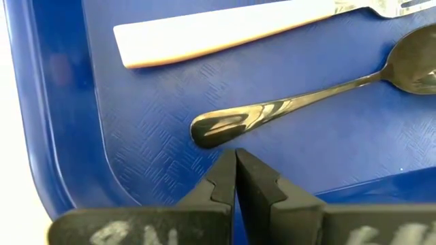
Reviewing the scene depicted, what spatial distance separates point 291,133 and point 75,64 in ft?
0.356

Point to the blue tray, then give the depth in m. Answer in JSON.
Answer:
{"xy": [61, 136], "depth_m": 0.087}

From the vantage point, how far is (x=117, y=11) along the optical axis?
0.104 meters

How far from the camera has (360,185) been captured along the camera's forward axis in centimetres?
12.5

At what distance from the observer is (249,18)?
0.105 metres

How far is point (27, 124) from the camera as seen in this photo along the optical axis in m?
0.081

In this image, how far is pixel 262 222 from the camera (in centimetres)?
7.1

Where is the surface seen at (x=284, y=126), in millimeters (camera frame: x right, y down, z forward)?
(35, 1, 118)

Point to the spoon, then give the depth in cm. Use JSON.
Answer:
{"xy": [299, 102], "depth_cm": 11.6}

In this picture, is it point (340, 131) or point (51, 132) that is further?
point (340, 131)

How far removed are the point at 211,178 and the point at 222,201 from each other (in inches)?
0.56

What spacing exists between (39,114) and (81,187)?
3.3 centimetres

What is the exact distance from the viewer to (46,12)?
0.087 meters

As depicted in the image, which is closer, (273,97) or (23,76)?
(23,76)

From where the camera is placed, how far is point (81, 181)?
9.2 centimetres

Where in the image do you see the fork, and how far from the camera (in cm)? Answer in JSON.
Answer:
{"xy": [225, 30], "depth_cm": 10.3}

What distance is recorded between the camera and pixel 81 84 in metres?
0.097

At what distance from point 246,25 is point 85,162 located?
3.76 inches

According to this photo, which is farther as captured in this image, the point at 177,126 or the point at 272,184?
the point at 177,126

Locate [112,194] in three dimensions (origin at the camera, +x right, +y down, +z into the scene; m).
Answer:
(-0.049, 0.033, 0.102)
